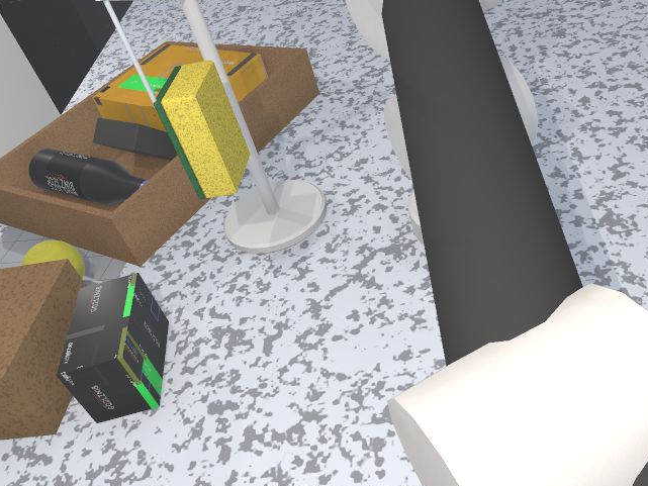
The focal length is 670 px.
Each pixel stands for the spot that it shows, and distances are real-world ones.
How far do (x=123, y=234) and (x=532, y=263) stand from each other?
572 millimetres

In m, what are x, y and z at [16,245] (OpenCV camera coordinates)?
(-0.411, 0.003, 0.927)

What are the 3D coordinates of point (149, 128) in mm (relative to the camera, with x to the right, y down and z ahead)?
(-239, -157, 938)

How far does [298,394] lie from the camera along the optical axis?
1.986ft

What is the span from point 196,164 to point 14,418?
0.963 ft

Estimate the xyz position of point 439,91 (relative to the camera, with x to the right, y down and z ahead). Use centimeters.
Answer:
(7.3, -9.6, 42.0)

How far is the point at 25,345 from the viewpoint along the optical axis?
2.056 ft

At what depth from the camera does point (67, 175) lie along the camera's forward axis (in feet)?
3.034

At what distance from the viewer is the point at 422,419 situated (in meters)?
0.272

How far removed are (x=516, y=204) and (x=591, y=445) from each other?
136mm

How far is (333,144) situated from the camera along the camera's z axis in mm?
911

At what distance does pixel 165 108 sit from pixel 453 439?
0.386 m

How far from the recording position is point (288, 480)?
0.542m

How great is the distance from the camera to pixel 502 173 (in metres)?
0.363

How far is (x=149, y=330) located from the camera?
0.665 m

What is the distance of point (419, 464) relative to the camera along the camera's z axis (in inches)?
12.61

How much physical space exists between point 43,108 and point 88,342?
4.496 feet
